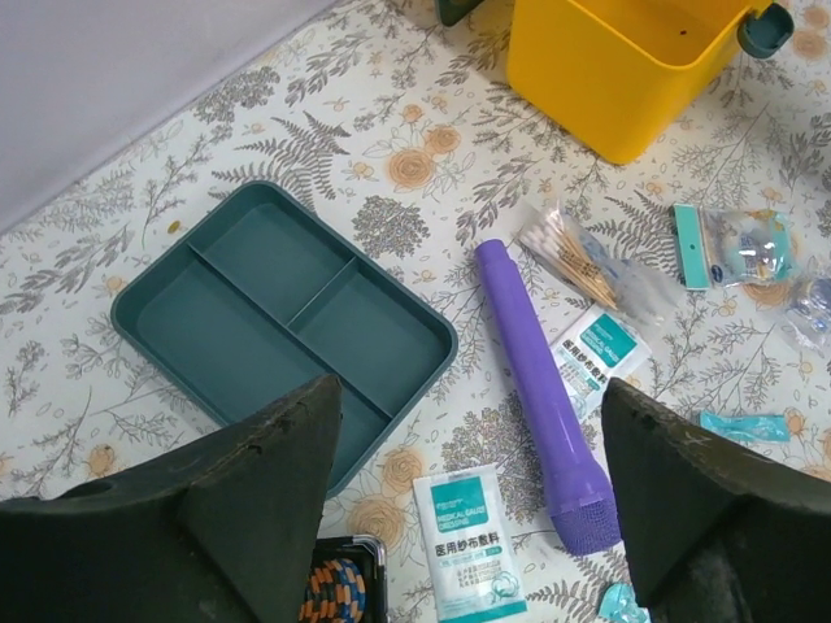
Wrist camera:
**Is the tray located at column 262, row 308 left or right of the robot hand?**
left

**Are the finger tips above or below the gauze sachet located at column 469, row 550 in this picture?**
above

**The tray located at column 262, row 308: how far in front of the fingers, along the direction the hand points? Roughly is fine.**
185 mm

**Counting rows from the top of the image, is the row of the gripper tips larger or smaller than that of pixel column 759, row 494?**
smaller

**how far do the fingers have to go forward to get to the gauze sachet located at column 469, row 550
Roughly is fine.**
40 mm

